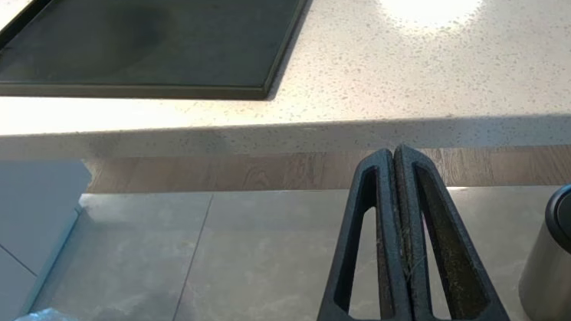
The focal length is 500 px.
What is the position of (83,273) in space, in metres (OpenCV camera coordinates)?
(-0.534, 0.307, 1.396)

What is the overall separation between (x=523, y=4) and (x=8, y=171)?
1171 mm

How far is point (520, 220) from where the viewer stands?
120.5 cm

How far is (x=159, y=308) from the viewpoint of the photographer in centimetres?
127.5

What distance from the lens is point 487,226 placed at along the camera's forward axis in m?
1.213

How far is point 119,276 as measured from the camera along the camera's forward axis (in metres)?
1.367

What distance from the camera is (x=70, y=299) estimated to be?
4.435 ft

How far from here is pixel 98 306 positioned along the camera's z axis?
131.9cm

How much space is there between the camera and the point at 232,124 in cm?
45.5

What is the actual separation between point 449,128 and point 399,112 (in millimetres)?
45

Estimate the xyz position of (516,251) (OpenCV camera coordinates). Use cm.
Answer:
(57.4, 22.6, 114.8)

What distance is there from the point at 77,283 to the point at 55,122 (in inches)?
39.35

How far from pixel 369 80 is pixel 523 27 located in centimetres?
16.6

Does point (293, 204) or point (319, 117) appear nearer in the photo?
point (319, 117)

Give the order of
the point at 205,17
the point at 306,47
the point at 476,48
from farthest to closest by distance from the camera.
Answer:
the point at 205,17 → the point at 306,47 → the point at 476,48

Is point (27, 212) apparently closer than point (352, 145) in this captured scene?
No

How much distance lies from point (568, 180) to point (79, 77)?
122.1 cm

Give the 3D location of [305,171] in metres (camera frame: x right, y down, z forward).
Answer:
(0.065, 0.036, 1.478)

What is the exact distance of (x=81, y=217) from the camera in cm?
153.8

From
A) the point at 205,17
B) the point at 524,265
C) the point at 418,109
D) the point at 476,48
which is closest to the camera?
the point at 418,109

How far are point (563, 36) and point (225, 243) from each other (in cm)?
107.2

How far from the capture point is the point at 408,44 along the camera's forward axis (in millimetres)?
484

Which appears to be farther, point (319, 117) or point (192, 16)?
point (192, 16)
